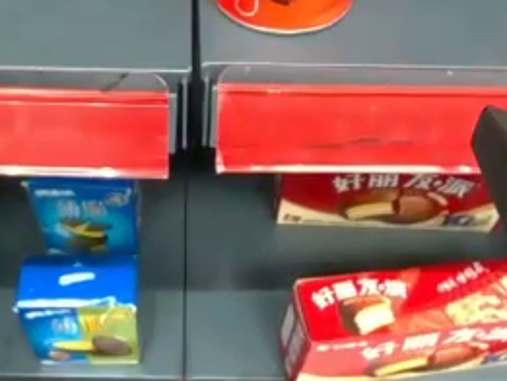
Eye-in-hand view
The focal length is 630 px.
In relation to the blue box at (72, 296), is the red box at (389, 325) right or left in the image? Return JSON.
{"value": "right"}
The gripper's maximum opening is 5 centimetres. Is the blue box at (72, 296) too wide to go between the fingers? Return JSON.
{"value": true}
